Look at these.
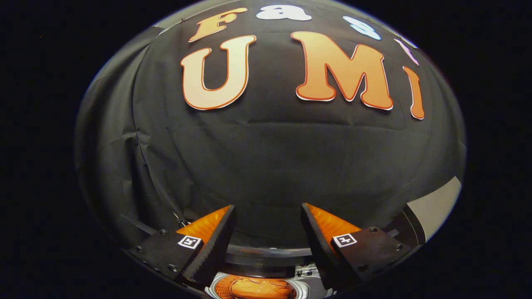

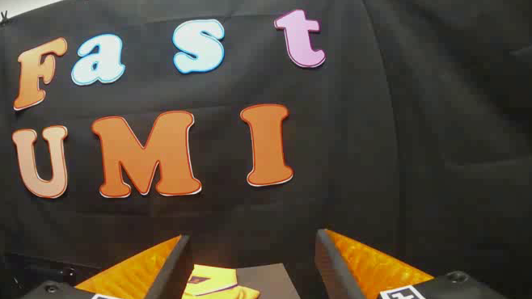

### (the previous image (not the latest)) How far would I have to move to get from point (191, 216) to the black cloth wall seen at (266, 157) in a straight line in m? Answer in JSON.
{"estimate_m": 0.656}

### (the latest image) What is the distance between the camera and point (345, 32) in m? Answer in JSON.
{"estimate_m": 0.988}

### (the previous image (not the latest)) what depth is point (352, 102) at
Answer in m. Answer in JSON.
{"estimate_m": 0.342}

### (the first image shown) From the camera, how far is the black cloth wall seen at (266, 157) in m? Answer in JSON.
{"estimate_m": 0.460}

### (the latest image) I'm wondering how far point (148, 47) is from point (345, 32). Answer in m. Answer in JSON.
{"estimate_m": 0.808}

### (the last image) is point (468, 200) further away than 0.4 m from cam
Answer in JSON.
{"estimate": true}

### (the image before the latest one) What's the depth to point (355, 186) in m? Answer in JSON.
{"estimate_m": 0.452}

